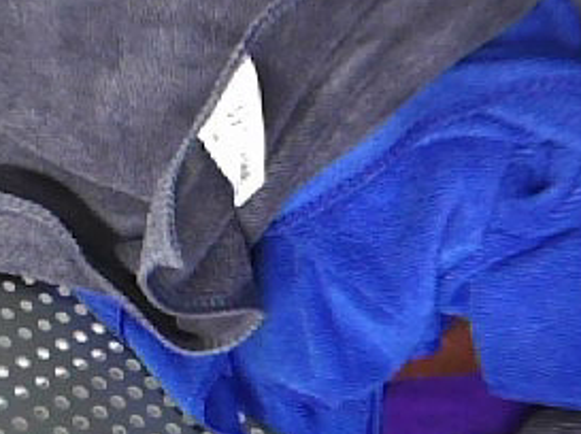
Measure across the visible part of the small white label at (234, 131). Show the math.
True size ≈ 1.7 cm
Edges: (198, 131), (264, 131)
Size in pixels = 264 - 198 = 66 px
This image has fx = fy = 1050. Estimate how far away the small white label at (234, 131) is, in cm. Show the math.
Distance from the camera = focal length * true size / size in pixels = 1050 * 1.7 / 66 = 27.0 cm
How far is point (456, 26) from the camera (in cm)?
29.7
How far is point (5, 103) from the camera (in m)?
0.346
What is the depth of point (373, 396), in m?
0.385
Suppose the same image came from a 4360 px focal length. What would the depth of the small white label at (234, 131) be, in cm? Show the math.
Distance from the camera = focal length * true size / size in pixels = 4360 * 1.7 / 66 = 112.3 cm
